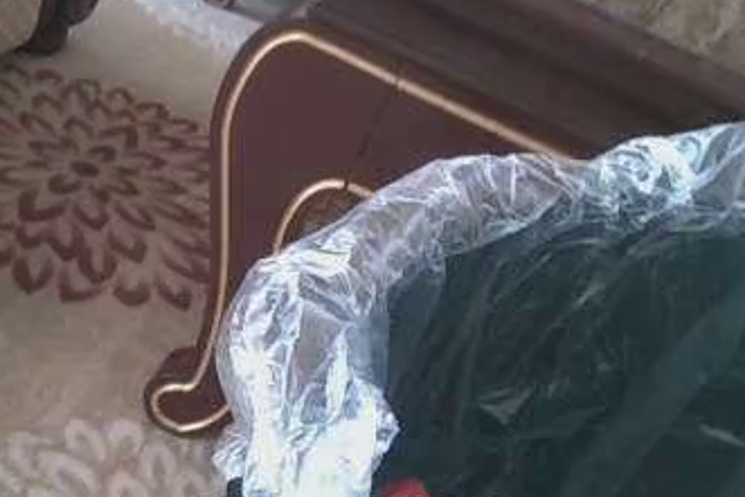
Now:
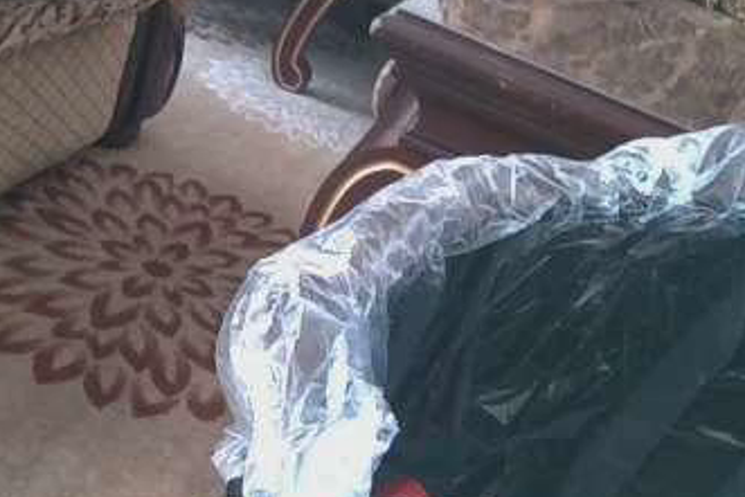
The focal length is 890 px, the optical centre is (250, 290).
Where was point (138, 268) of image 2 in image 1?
[65, 168]
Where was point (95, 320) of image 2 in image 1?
[23, 214]
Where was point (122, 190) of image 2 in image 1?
[48, 94]
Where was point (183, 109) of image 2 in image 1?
[109, 20]
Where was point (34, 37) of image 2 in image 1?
out of view
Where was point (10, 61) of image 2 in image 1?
out of view
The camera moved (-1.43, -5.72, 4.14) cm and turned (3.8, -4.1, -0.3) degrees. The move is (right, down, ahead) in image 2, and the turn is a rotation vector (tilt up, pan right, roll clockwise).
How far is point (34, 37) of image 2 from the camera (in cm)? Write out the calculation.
In image 1: out of view, so can't triangulate
Depth by eye ≈ 87.0 cm
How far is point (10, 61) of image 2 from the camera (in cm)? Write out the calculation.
In image 1: out of view, so can't triangulate
Depth by eye ≈ 94.9 cm
